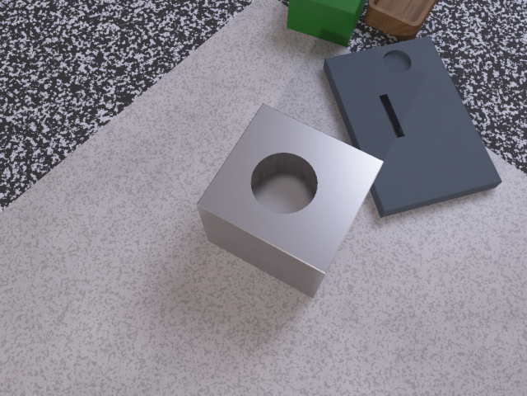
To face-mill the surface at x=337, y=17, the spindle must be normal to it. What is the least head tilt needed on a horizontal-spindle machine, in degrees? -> 0
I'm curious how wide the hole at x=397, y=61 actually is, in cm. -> 2.1
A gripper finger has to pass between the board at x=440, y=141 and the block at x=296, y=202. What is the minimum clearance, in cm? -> 0.9
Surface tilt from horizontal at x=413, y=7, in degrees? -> 0
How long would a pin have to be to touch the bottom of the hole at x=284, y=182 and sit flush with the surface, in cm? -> 2.4
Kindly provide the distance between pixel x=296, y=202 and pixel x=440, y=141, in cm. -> 11.9
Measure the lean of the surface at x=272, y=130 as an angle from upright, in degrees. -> 90
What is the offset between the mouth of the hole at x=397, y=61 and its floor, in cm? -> 0.4
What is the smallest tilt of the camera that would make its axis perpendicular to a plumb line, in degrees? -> 68
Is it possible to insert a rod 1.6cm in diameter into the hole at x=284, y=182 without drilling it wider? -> yes
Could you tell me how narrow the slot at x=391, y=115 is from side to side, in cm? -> 0.6
